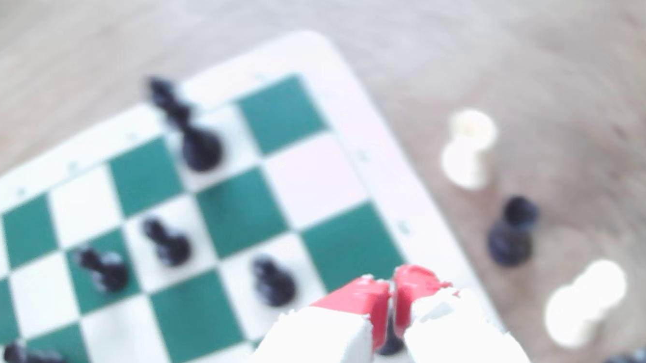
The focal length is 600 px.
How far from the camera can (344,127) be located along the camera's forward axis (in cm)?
27.6

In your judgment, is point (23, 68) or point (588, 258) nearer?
point (588, 258)

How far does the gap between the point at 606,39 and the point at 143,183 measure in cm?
25.4

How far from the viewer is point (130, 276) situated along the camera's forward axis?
0.26 meters

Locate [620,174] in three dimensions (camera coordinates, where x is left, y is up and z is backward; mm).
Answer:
(-140, 2, -251)

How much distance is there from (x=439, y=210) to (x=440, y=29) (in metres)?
0.10

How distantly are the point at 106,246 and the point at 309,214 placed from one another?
0.320 feet

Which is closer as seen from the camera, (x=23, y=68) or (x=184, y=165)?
(x=184, y=165)

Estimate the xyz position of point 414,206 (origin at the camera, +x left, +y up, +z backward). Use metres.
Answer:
(-0.039, -0.011, -0.256)

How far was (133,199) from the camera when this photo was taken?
272 mm

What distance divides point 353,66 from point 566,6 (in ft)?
0.42

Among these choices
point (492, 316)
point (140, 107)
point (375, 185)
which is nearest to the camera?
point (492, 316)

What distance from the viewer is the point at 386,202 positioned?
0.26 metres

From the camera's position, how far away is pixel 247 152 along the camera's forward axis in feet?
0.90

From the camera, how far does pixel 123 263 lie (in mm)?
256

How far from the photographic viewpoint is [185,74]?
29.9 centimetres

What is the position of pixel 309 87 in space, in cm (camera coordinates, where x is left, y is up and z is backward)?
(0.7, 4.6, -28.7)

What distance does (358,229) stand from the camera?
0.25 meters

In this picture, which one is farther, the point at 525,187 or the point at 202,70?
the point at 202,70

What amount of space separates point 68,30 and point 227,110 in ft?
0.43

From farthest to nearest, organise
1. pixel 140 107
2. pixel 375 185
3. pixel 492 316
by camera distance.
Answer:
pixel 140 107 > pixel 375 185 > pixel 492 316

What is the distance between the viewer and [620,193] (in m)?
0.25

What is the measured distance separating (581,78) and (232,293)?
0.20 m
